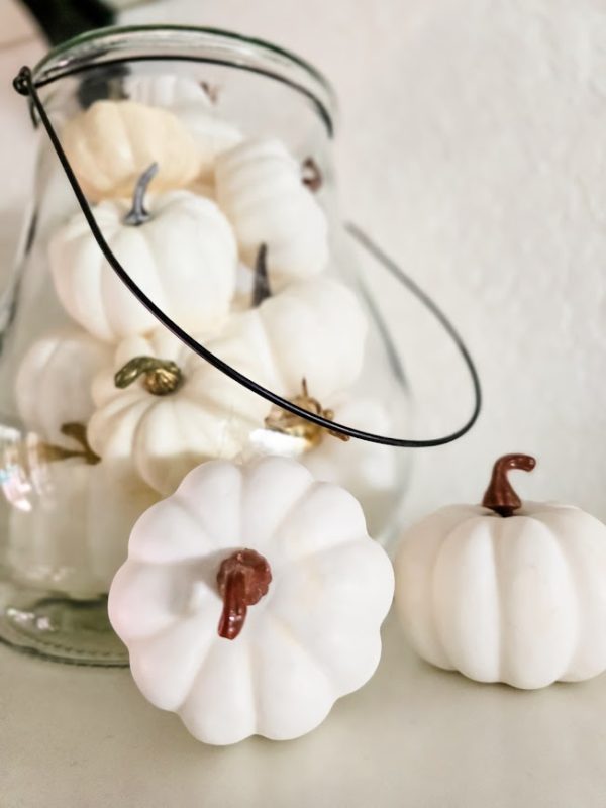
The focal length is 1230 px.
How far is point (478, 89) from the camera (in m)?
0.534
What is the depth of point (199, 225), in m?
0.388
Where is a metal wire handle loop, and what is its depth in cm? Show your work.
Pixel: (223, 366)
Edge pixels: (13, 83), (462, 434)
Apparent size = sqrt((462 - 13)^2 + (434 - 83)^2) = 570 px
Real size: about 16.5 cm
Distance = focal length * real size / apparent size = 1230 * 16.5 / 570 = 35.6 cm
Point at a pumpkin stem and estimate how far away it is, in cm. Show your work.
Pixel: (240, 588)
Edge pixels: (225, 638), (253, 549)
Apparent size = sqrt((253 - 225)^2 + (638 - 549)^2) = 93 px
Real size: about 2.3 cm
Distance = focal length * real size / apparent size = 1230 * 2.3 / 93 = 30.4 cm
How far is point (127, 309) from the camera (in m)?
0.381
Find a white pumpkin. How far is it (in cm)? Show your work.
Pixel: (250, 601)
Edge pixels: (192, 732), (309, 474)
Apparent size = sqrt((309 - 192)^2 + (732 - 474)^2) = 283 px
Real size: about 7.4 cm
Distance = focal length * real size / apparent size = 1230 * 7.4 / 283 = 32.2 cm
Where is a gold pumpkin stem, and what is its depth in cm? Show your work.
Pixel: (302, 423)
Edge pixels: (270, 412), (348, 436)
Apparent size = sqrt((348 - 270)^2 + (436 - 412)^2) = 82 px
Real size: about 2.6 cm
Distance = focal length * real size / apparent size = 1230 * 2.6 / 82 = 39.0 cm
